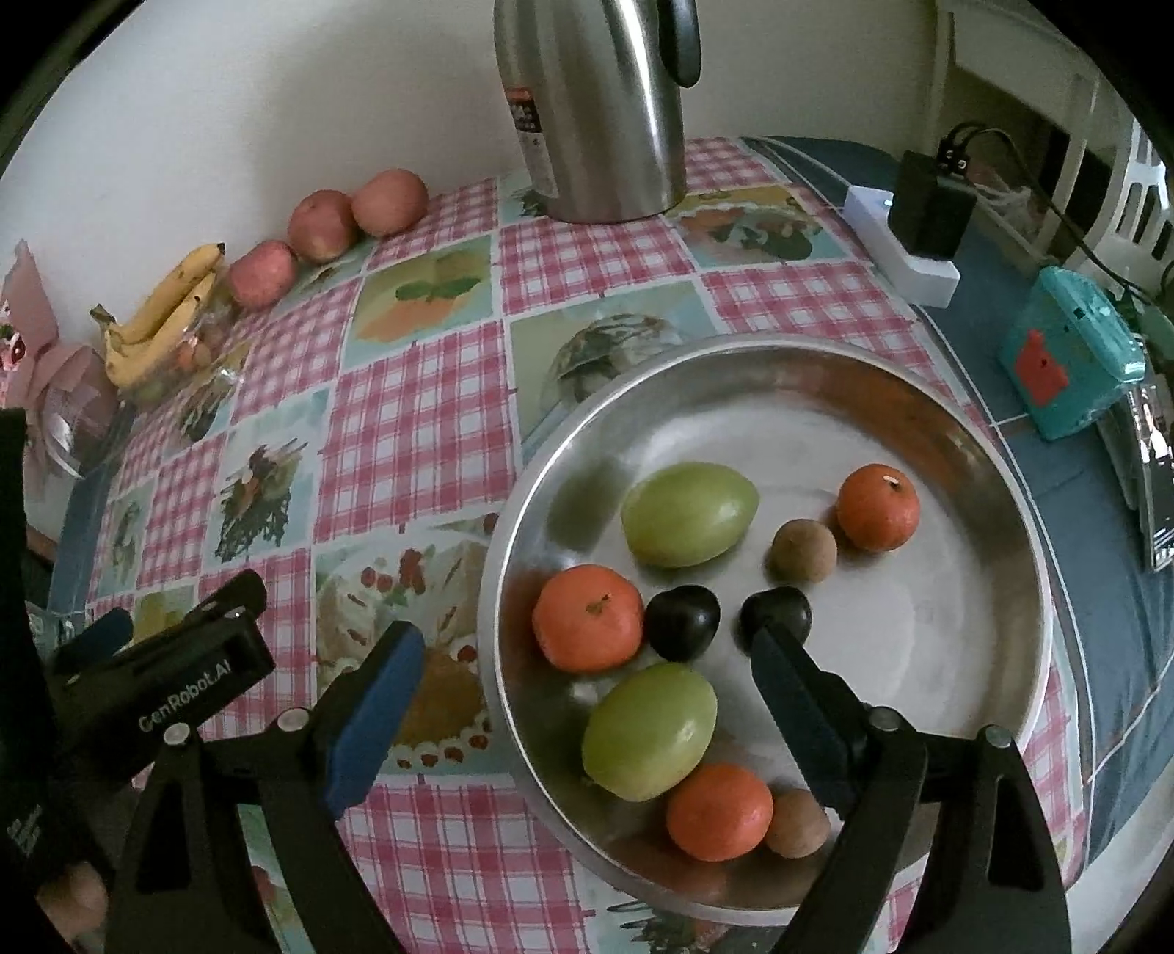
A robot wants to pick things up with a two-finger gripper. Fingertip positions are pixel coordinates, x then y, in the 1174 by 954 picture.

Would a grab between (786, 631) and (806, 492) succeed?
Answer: Yes

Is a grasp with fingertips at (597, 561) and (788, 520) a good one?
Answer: No

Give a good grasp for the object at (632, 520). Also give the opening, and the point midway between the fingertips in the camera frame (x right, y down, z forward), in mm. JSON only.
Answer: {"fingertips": [[685, 438], [693, 631]], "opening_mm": 84, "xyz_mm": [42, 9, 179]}

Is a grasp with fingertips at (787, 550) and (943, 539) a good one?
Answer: No

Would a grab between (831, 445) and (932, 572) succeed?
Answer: Yes

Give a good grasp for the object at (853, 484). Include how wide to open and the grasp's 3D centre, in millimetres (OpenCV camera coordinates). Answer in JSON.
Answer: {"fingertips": [[824, 470], [909, 570]], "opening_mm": 59, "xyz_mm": [121, 6, 166]}

